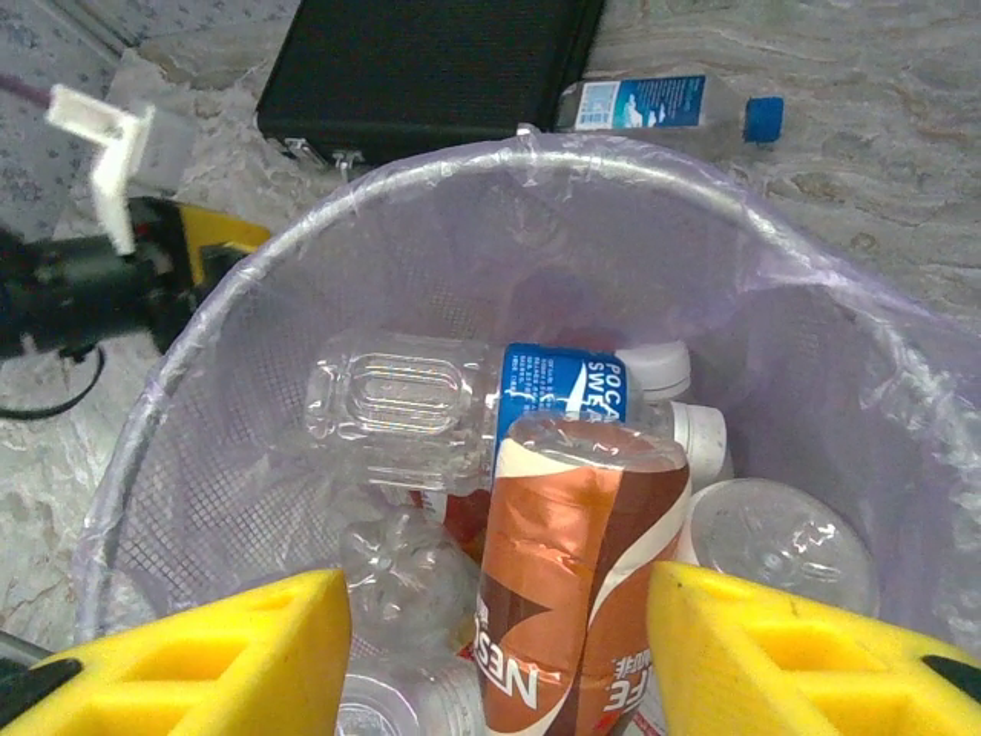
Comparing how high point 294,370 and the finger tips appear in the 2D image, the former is higher.
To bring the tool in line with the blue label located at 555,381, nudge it right.
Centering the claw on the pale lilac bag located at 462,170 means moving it 1.0 cm left and 4.8 cm up.
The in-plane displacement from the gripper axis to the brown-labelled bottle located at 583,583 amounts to 2.4 cm right and 5.0 cm down.
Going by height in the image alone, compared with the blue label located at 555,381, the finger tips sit lower.
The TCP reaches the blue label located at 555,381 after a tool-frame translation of 2.3 cm right, 2.8 cm down and 13.1 cm forward.
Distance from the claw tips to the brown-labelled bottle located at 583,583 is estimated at 7.6 cm.
